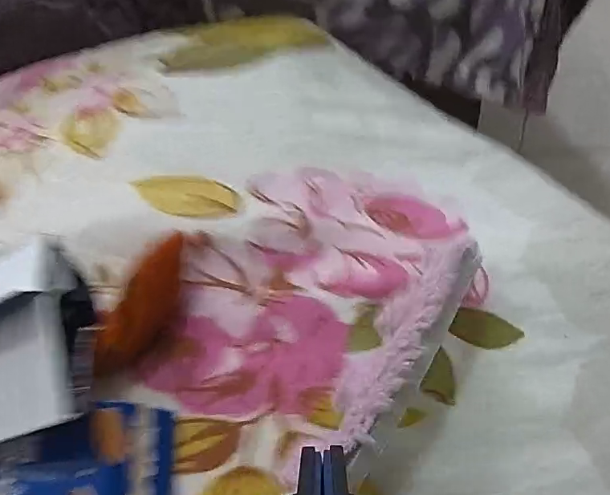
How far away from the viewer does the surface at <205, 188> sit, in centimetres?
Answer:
20.9 cm
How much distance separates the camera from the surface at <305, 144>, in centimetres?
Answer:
22.5 cm
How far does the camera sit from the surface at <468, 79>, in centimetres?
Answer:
33.3 cm
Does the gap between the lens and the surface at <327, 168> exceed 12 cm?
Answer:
Yes
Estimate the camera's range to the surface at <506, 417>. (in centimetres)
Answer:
14.2 cm
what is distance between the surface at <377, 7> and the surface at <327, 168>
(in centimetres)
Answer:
19.1 cm
